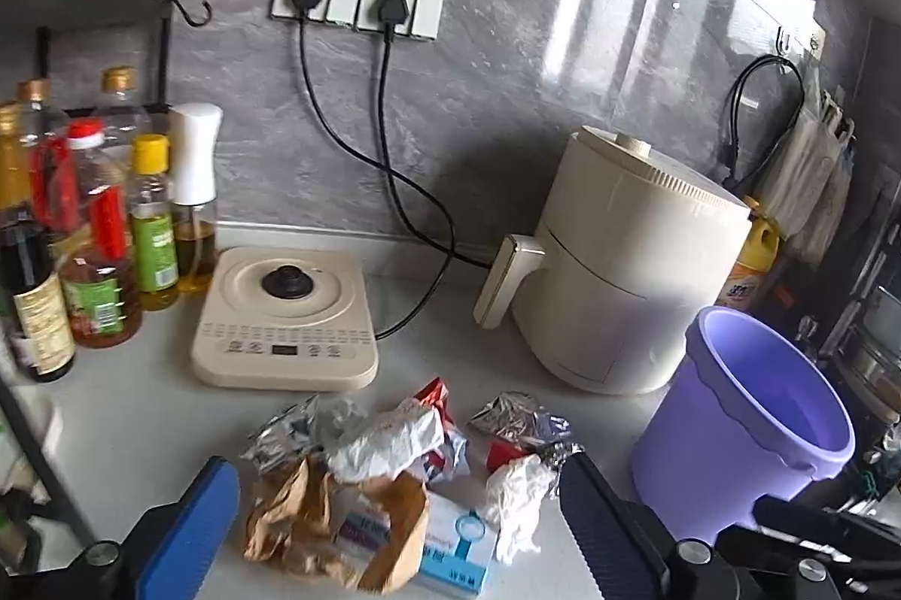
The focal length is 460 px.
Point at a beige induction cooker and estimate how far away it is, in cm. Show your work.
Location: (284, 318)
Endpoints: (199, 315), (372, 323)
Size in the image = sqrt((372 - 199)^2 + (323 - 315)^2) = 173 px
Real size ≈ 17.1 cm
Distance = focal length * real size / size in the image = 460 * 17.1 / 173 = 45.5 cm
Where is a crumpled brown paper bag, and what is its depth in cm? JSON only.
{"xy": [322, 525], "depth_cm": 26.5}
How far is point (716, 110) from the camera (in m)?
0.503
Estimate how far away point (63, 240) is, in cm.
32.0
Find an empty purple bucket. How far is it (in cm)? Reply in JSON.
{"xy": [744, 427], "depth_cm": 24.9}
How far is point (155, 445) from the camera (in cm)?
32.6
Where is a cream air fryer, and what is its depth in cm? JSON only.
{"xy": [616, 277], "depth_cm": 39.8}
